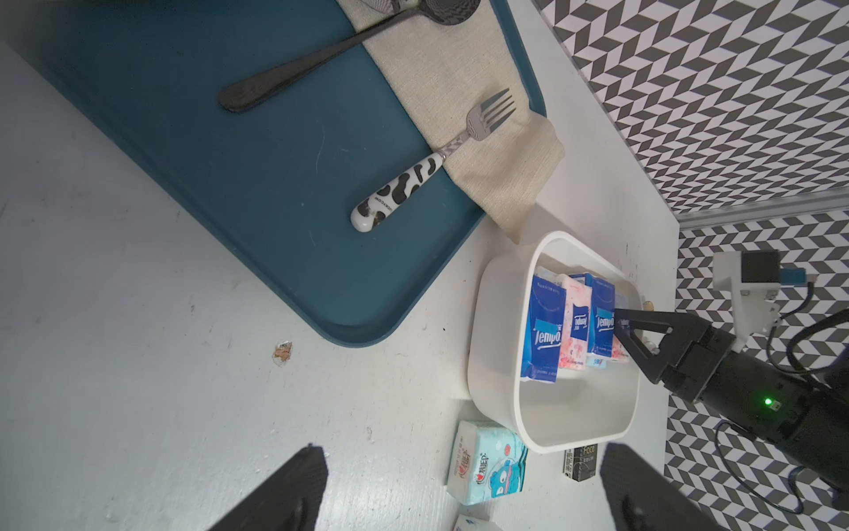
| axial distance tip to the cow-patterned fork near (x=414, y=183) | 15.6 cm |
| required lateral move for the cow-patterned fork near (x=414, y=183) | left |
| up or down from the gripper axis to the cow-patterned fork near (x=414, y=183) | up |
